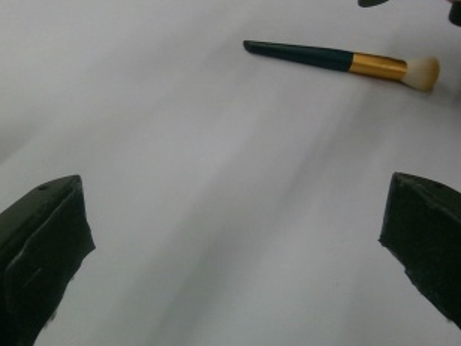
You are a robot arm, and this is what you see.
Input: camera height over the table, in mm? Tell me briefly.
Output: The camera is 183 mm above the table.
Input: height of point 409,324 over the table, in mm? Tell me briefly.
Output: Measured up from the table, point 409,324 is at 0 mm.
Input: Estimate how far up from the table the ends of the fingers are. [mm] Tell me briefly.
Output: The fingertips are 87 mm off the table.
